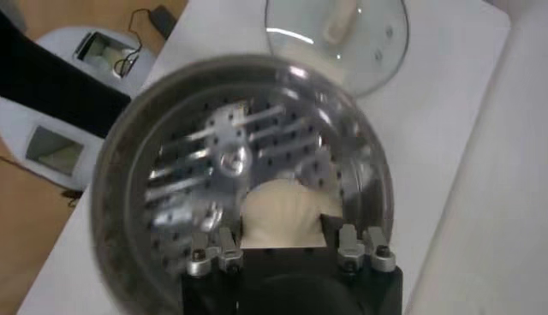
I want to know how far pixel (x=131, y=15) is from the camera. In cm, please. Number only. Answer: 125.1
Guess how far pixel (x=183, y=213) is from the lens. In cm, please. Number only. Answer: 33.9
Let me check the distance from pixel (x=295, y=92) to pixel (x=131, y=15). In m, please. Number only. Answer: 1.265
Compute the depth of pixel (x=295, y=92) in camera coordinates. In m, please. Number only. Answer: 0.344
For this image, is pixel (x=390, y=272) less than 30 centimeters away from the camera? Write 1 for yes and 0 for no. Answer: 1
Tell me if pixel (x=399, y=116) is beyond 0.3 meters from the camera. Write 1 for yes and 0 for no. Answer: 1
